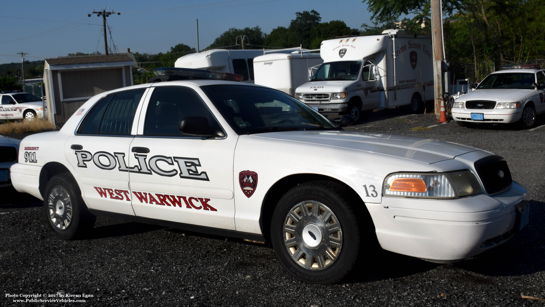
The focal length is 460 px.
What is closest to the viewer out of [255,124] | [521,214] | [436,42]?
[521,214]

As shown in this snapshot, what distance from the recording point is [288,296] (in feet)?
10.4

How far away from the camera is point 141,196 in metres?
4.12

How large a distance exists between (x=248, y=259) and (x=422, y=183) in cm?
171

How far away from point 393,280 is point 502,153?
6305 millimetres

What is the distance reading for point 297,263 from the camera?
3.35 m

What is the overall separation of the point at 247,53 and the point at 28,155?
56.3 feet

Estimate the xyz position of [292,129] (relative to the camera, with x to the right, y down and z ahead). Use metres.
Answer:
(0.18, -0.21, 4.01)

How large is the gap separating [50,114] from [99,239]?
62.3 ft

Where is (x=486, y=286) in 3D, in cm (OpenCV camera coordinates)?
(152, 94, 323)

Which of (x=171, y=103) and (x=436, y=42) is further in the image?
(x=436, y=42)

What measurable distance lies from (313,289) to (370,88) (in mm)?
12727

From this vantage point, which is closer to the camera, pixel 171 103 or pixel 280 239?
pixel 280 239

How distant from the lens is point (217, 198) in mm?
3666

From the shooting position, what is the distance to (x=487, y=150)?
8.85 metres

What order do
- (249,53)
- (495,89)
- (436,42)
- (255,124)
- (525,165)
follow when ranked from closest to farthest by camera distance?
(255,124), (525,165), (495,89), (436,42), (249,53)

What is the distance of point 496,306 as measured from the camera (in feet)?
9.64

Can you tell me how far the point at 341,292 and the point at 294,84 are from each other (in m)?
15.3

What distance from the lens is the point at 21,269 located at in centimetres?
392

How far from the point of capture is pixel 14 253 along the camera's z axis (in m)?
4.35

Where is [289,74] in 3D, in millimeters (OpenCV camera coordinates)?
(668, -3081, 17906)

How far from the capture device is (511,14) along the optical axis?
21031 mm

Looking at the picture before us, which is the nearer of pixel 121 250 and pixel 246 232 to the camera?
pixel 246 232
